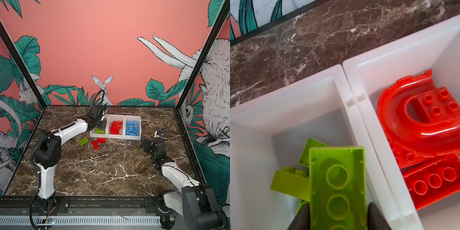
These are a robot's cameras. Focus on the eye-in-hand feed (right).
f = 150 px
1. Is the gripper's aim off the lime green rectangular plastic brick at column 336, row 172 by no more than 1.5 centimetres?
no
